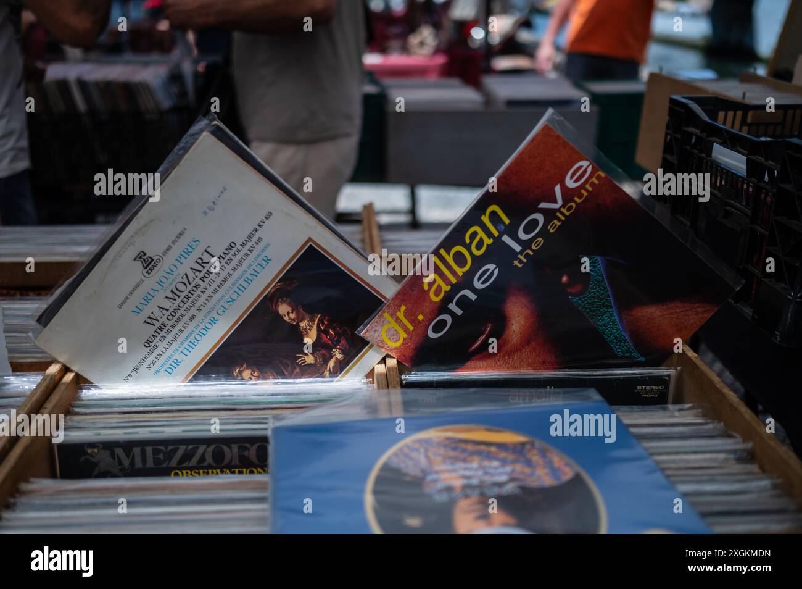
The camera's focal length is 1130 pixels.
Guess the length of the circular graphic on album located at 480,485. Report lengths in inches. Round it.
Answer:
Roughly 7 in.
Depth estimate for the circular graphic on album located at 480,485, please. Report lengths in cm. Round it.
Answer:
Roughly 90 cm.
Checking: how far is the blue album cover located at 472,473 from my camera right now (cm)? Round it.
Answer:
Roughly 91 cm.
